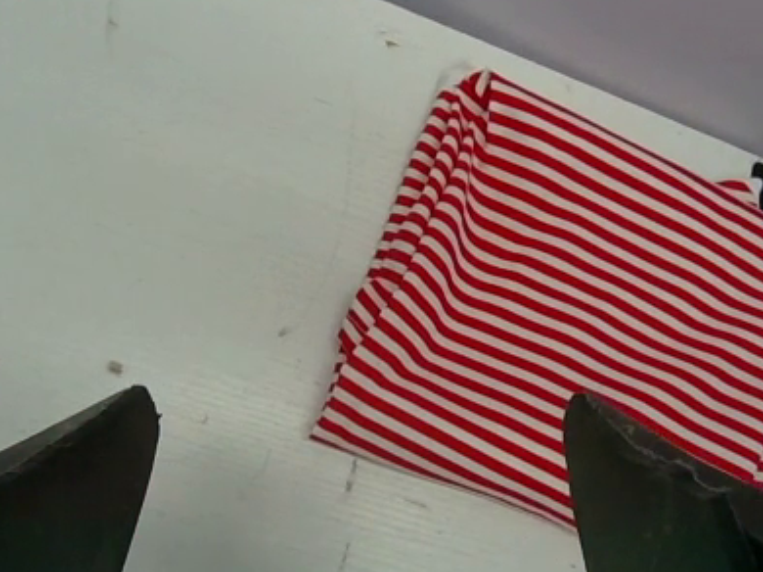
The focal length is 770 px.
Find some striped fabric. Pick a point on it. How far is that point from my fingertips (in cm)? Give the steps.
Where the fingertips would meet: pixel (357, 412), depth ~ 14.9 cm
Striped fabric: pixel (552, 261), depth ~ 36.1 cm
Ahead = object depth - fingertip depth = 36.1 - 14.9 = 21.2 cm
Right of the fingertips ~ 8.3 cm
Down from the fingertips ~ -4.7 cm
Total distance = sqrt(ahead**2 + right**2 + down**2) = sqrt(21.2**2 + 8.3**2 + (-4.7)**2) = 23.2 cm
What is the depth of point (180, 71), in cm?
36.0
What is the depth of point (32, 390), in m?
0.32
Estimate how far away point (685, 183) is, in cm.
37.2
